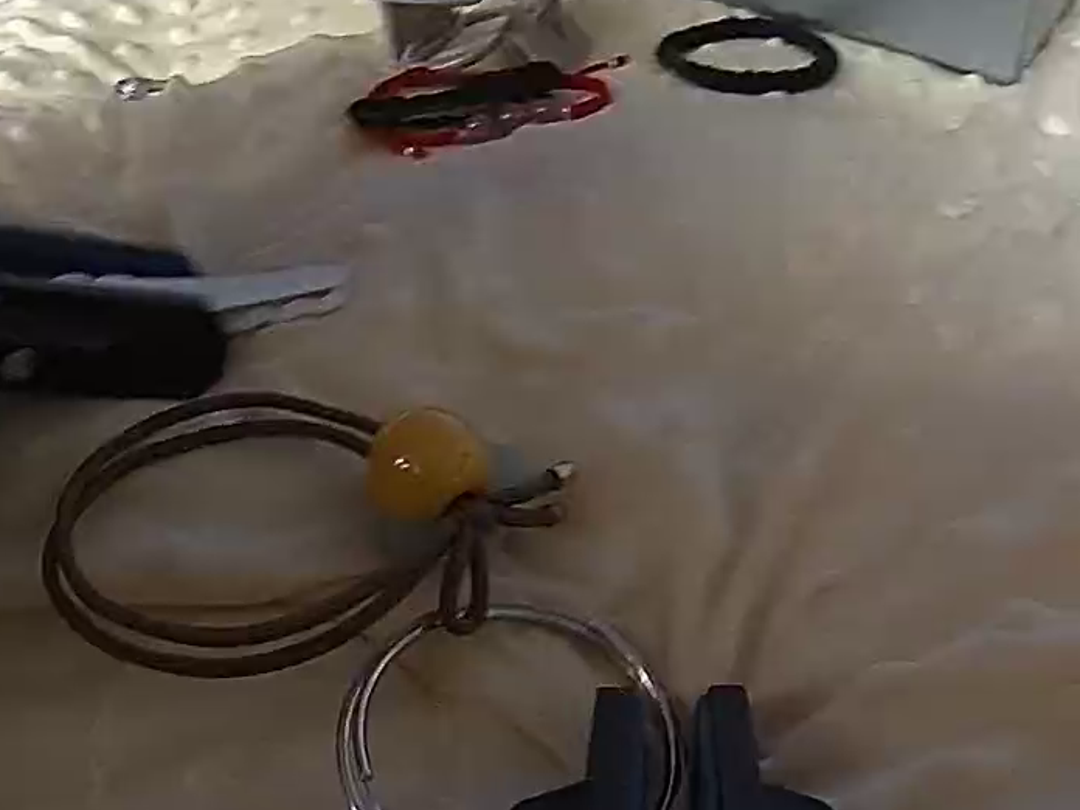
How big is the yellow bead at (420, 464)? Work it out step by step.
Real size ≈ 1.8 cm
Edges: (369, 496), (474, 432)
Size in pixels = √((474 - 369)² + (496 - 432)²) = 123 px
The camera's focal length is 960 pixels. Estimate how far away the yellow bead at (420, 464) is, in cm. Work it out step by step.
Distance from the camera = focal length × real size / size in pixels = 960 × 1.8 / 123 = 14.0 cm
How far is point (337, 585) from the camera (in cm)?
12.8
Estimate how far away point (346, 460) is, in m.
0.143
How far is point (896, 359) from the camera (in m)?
0.165
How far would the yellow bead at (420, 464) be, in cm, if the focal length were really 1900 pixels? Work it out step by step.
Distance from the camera = focal length × real size / size in pixels = 1900 × 1.8 / 123 = 27.8 cm
